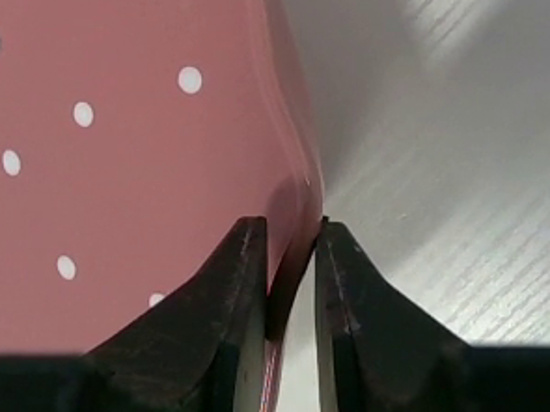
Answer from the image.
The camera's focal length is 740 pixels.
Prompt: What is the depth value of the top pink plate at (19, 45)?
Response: 19.2 centimeters.

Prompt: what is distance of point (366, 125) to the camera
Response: 19.4 centimeters.

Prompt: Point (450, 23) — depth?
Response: 17.7 centimeters.

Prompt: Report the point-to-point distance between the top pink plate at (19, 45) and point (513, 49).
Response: 12.7 centimeters.

